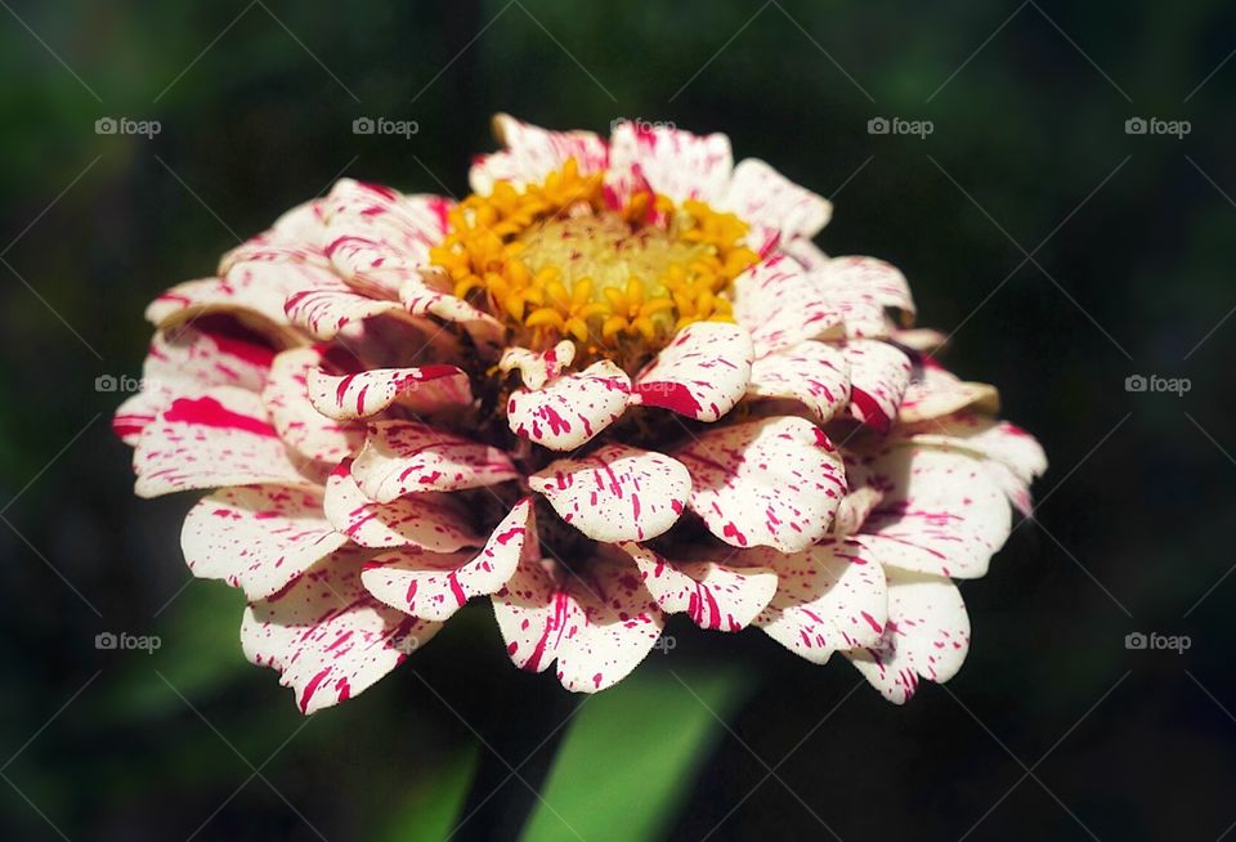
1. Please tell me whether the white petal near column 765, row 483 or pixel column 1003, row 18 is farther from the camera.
Pixel column 1003, row 18
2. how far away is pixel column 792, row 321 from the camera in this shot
14 cm
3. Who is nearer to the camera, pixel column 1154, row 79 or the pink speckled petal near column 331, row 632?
The pink speckled petal near column 331, row 632
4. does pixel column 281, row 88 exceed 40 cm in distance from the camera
No
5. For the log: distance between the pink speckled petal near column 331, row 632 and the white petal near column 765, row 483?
4 cm
